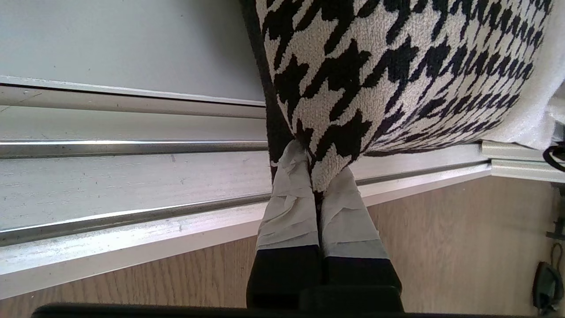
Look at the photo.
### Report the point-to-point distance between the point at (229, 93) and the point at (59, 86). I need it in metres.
Best guess: 0.100 m.

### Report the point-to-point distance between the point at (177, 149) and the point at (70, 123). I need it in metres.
Best guess: 0.059 m.

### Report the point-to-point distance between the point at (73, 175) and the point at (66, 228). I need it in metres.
Best guess: 0.030 m.

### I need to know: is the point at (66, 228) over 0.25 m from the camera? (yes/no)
no

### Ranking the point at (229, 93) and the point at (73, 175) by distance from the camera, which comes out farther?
That's the point at (229, 93).

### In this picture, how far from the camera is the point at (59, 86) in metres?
About 0.149 m from the camera.

